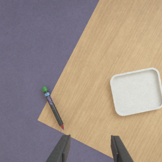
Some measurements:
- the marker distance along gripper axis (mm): 281
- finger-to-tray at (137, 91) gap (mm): 318
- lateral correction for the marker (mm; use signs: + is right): -109
